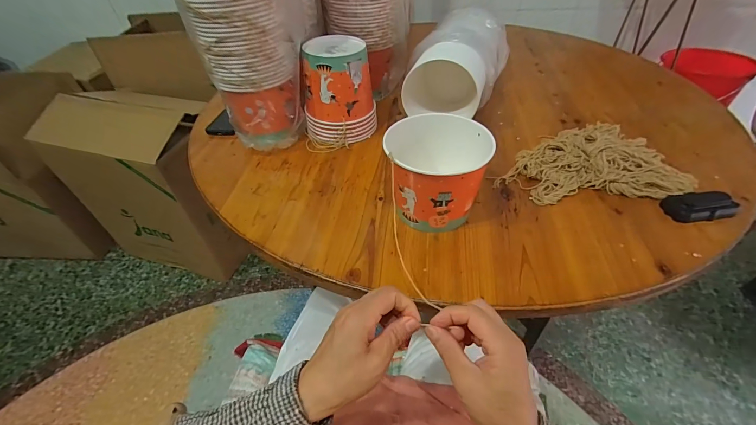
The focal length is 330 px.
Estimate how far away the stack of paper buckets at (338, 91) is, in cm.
72.3
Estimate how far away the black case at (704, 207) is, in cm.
53.8
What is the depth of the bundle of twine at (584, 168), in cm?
63.2
